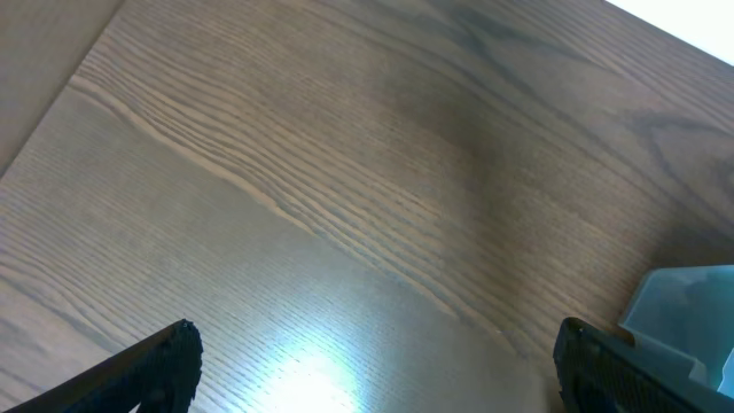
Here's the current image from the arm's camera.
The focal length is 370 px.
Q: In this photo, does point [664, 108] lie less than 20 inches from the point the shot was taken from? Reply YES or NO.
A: YES
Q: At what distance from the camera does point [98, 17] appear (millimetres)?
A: 382
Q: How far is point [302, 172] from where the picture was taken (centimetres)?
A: 36.3
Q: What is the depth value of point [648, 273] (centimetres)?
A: 34.7
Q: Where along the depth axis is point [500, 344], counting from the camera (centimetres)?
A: 34.3
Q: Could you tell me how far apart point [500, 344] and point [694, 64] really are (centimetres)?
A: 33.8
